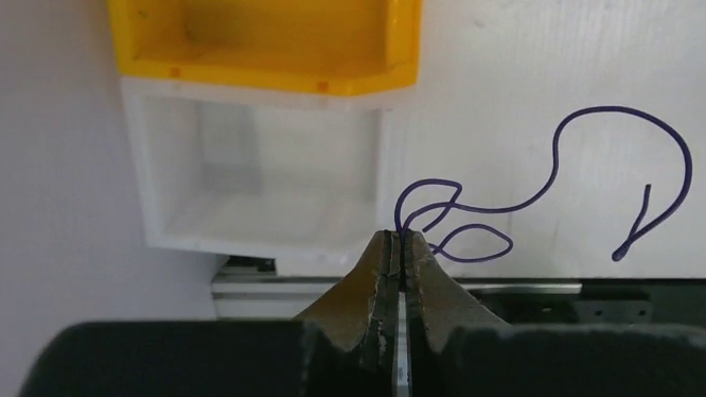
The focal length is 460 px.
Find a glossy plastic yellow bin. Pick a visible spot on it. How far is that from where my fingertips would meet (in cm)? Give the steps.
Where the fingertips would meet: at (404, 242), depth ≈ 14.9 cm
Glossy plastic yellow bin: at (254, 5), depth ≈ 32.4 cm
Forward = object depth - fingertip depth = 32.4 - 14.9 = 17.5 cm
Right of the fingertips ≈ -10.8 cm
Down from the fingertips ≈ -14.5 cm
Straight-line distance = √(forward² + right² + down²) = √(17.5² + (-10.8)² + (-14.5)²) = 25.2 cm
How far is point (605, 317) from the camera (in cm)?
42.4
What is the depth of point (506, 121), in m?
0.36
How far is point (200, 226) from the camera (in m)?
0.33
